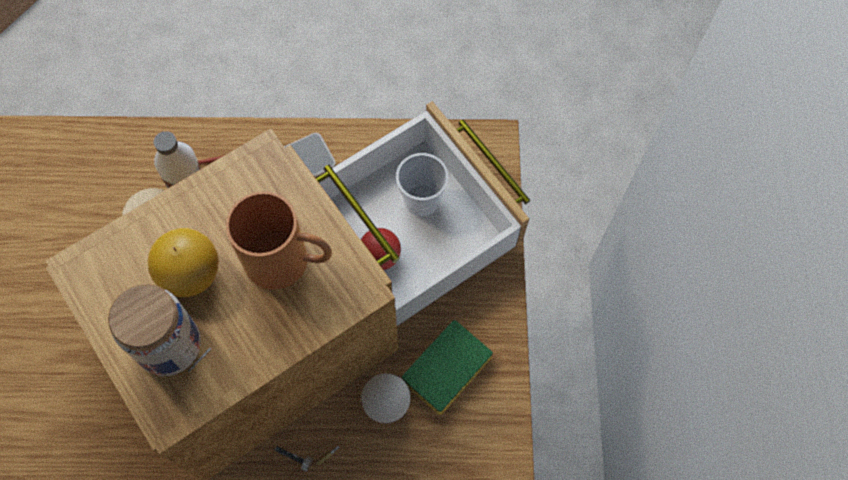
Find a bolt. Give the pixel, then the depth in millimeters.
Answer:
(296, 458), 1213 millimeters

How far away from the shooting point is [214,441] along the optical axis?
3.575 ft

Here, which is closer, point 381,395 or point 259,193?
point 259,193

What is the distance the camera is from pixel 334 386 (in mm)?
1231

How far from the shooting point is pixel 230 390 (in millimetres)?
1026

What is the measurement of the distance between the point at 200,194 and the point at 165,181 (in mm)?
174

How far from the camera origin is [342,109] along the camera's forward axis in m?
2.22

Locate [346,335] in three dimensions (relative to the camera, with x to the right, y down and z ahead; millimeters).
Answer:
(-93, 115, 1074)

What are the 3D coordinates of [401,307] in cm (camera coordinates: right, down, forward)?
(-3.1, 9.2, 122.2)

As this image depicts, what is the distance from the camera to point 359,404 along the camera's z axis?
1.25 m

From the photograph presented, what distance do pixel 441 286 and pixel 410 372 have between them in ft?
0.42

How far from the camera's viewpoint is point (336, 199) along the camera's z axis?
1356 mm

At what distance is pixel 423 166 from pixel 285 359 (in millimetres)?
406

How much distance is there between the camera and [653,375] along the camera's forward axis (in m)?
1.50

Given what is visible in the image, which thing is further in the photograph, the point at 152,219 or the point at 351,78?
the point at 351,78

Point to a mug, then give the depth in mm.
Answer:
(268, 232), 1099 mm

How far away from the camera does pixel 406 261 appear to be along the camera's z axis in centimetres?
131.8

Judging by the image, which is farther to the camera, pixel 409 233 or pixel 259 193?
pixel 409 233

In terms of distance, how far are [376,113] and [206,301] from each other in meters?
1.22
